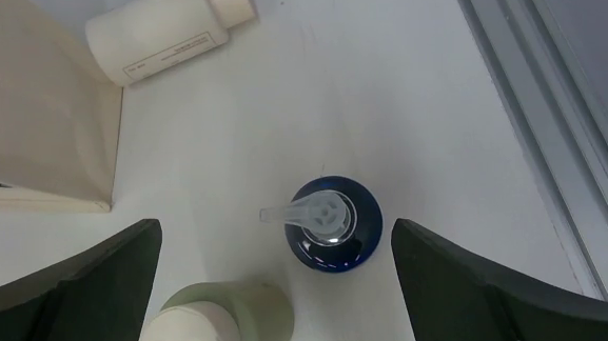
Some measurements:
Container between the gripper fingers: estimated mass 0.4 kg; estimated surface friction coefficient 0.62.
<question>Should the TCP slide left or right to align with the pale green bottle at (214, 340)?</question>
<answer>It's left for the pale green bottle at (214, 340).</answer>
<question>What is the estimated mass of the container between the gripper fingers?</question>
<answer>The estimated mass of the container is 0.4 kg.</answer>
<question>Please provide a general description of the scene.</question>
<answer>The camera looks down on a pale, flat surface on which several containers rest. A white container lies on its side near a beige object, while others stand nearer the gripper. A grey, rail-like strip runs along the right side of the view.</answer>
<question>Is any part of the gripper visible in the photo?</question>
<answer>Yes, two dark gripper fingers are visible at the lower edges of the photo.</answer>
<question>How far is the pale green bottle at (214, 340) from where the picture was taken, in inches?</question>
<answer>It's 8.2 inches away.</answer>
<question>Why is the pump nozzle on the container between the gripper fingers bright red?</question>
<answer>It is not red; it is translucent and whitish.</answer>
